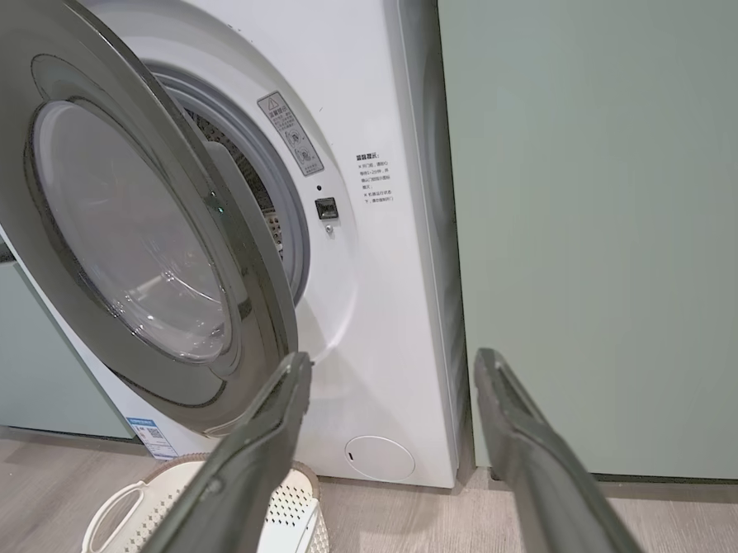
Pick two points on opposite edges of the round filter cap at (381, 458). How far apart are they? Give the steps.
Physical size ~ 11.0 cm
Endpoints: (344, 453), (415, 464)
Size in pixels = sqrt((415 - 344)**2 + (464 - 453)**2) = 72 px
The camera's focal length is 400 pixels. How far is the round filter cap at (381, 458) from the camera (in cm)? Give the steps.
Depth = focal length * physical size / size in pixels = 400 * 11.0 / 72 = 61.1 cm
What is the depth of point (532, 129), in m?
0.338
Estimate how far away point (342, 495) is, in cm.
66.8
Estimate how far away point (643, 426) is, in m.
0.482
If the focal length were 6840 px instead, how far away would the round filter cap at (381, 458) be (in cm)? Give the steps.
Depth = focal length * physical size / size in pixels = 6840 * 11.0 / 72 = 1045.0 cm
